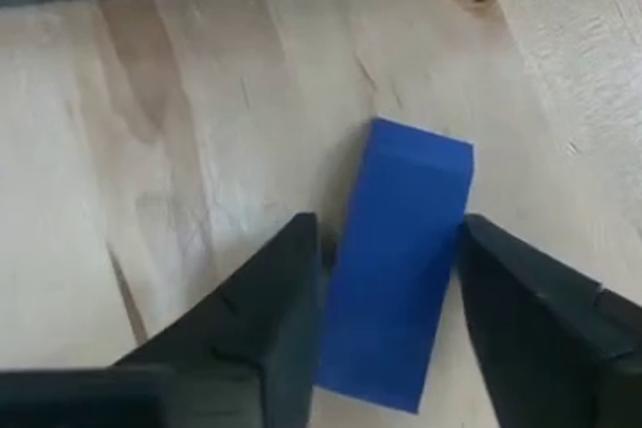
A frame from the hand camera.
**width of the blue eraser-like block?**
Maybe 19 mm.

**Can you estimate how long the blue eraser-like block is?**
Looks like 47 mm.

